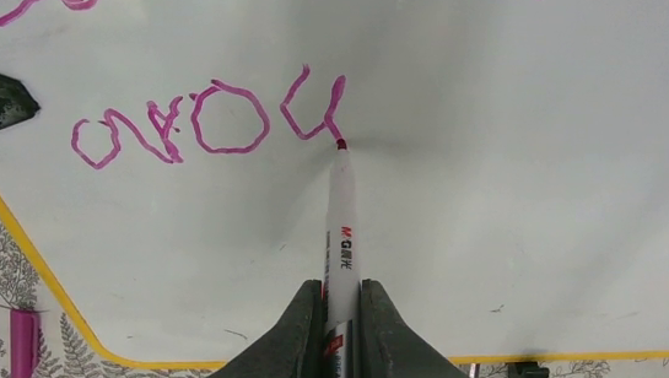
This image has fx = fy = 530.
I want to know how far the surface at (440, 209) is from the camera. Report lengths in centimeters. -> About 21 cm
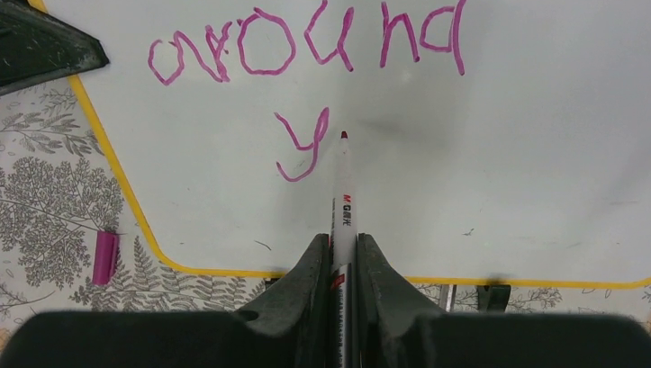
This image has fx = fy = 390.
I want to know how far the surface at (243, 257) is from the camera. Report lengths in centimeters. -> About 27 cm
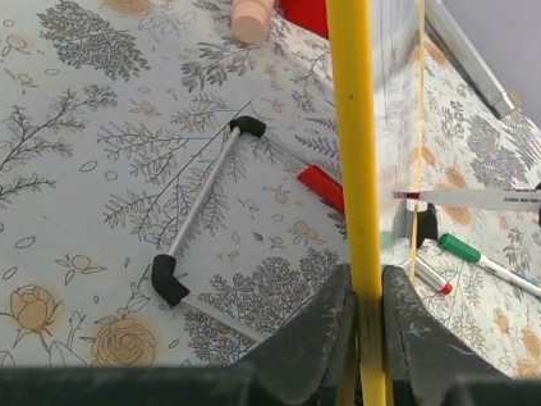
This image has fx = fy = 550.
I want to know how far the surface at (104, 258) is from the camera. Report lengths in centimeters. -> About 27 cm
